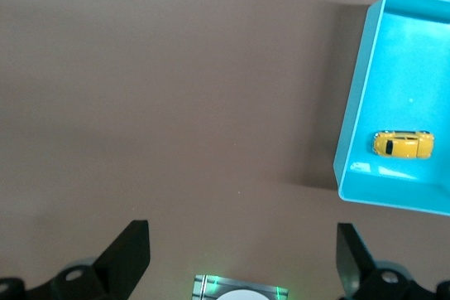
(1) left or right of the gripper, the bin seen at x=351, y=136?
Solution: Hmm, right.
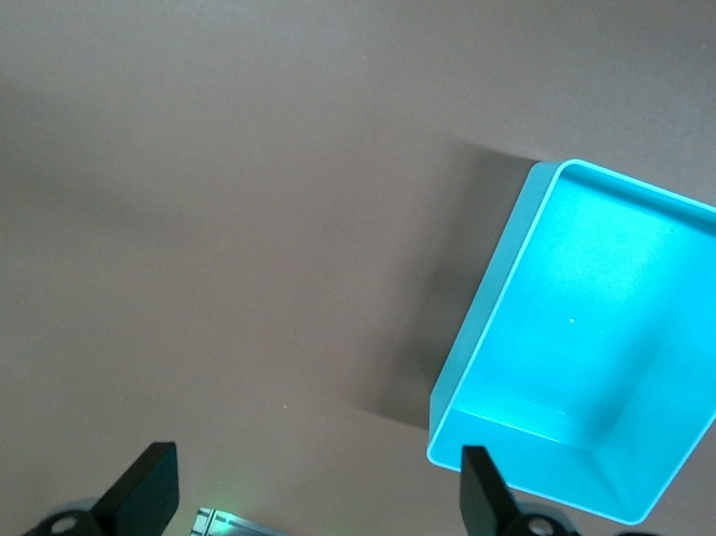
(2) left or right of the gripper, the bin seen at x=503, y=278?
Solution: Hmm, right.
